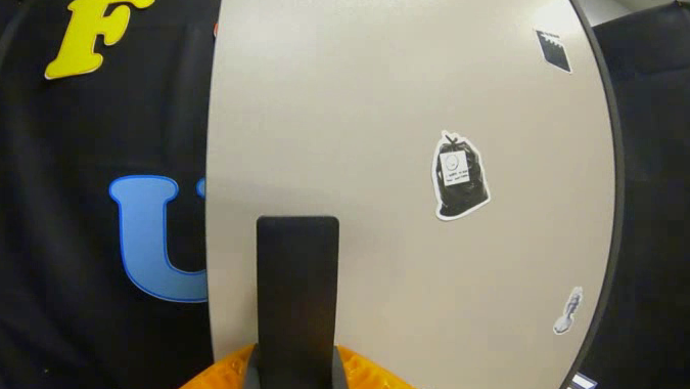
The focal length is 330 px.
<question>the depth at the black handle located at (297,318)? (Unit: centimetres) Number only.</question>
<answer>11.9</answer>
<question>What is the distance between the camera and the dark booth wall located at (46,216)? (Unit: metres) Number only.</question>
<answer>0.503</answer>
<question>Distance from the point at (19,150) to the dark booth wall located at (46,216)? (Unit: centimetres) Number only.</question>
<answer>19.5</answer>
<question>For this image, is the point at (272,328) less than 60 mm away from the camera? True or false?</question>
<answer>False</answer>
